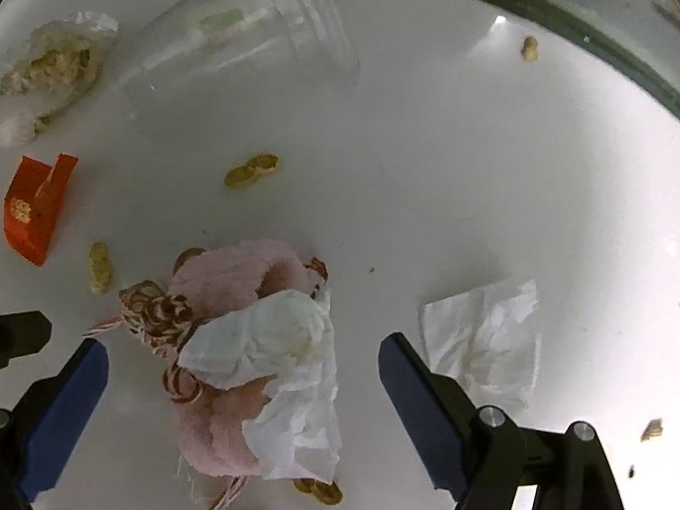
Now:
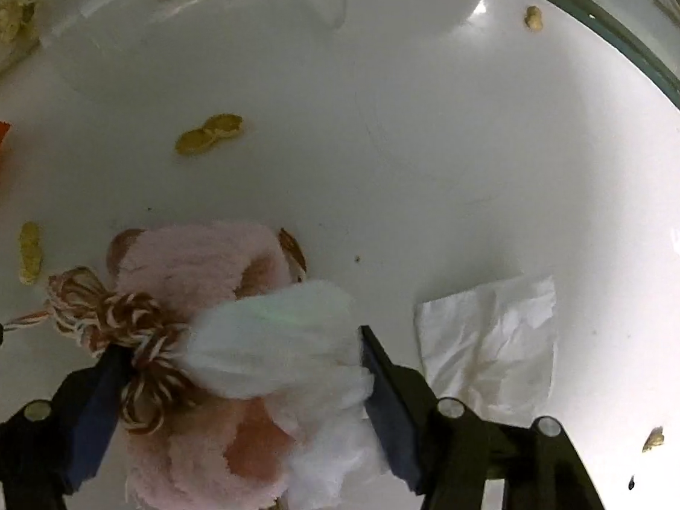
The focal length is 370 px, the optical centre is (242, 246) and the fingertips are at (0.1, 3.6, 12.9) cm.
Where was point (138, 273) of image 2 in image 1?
[186, 282]
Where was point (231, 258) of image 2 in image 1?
[253, 266]
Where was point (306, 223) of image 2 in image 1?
[330, 241]
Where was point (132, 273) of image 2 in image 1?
[182, 282]
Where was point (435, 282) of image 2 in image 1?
[436, 287]
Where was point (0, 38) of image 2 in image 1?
[62, 80]
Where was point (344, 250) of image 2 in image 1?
[361, 263]
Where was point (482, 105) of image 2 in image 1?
[480, 134]
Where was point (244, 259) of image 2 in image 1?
[263, 266]
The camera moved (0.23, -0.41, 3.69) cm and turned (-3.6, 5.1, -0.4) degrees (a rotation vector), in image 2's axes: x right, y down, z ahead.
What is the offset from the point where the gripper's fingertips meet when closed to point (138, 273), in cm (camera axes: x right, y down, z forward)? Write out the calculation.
Match in image 1: (186, 282)
Lens distortion: too large to triangulate
Estimated depth ≈ 11.4 cm
Right of the camera = (x - centre x) * depth / focal length = (138 - 242) * 11.4 / 370 = -3.2 cm
Down from the camera = (y - centre y) * depth / focal length = (273 - 246) * 11.4 / 370 = 0.8 cm
Offset = (right, down, depth) - fingertips = (-3.2, 0.8, 11.4) - (0.1, 3.6, 12.9) = (-3.3, -2.8, -1.5) cm
Between the fingers? no
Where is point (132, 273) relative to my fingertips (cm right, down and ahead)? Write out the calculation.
Match in image 1: (182, 282)
Lens distortion: too large to triangulate
Estimated depth ≈ 11.5 cm
Right of the camera = (x - centre x) * depth / focal length = (132 - 242) * 11.5 / 370 = -3.4 cm
Down from the camera = (y - centre y) * depth / focal length = (273 - 246) * 11.5 / 370 = 0.8 cm
Offset = (right, down, depth) - fingertips = (-3.4, 0.8, 11.5) - (0.1, 3.6, 12.9) = (-3.5, -2.8, -1.4) cm
Between the fingers? no
